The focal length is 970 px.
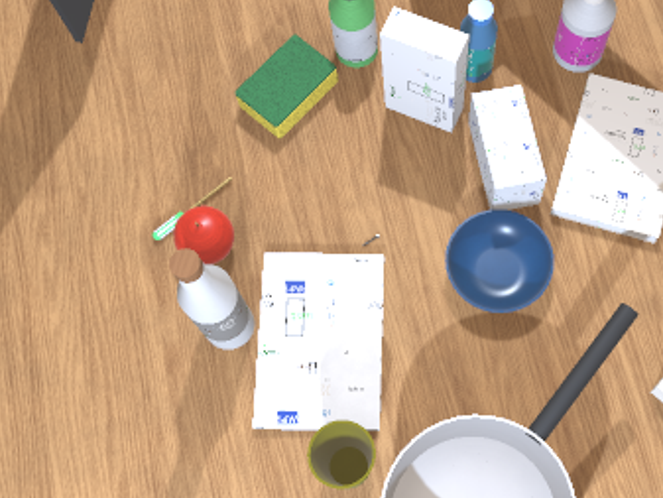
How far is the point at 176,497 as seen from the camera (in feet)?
3.66

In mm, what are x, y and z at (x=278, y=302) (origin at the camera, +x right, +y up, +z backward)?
(-62, -63, -1169)

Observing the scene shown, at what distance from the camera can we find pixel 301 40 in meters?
1.26

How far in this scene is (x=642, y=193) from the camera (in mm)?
1165

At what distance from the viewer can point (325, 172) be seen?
4.047 feet

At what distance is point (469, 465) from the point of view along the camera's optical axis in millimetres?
1092

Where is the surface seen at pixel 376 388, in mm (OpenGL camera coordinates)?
(53, -162, -1123)

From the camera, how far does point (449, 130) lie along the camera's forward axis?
48.57 inches

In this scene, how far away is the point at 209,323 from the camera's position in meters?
1.06

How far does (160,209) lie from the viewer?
123.6cm

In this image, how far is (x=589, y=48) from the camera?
1.20 m

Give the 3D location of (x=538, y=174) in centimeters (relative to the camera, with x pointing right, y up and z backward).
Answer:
(24.2, 8.8, -112.4)
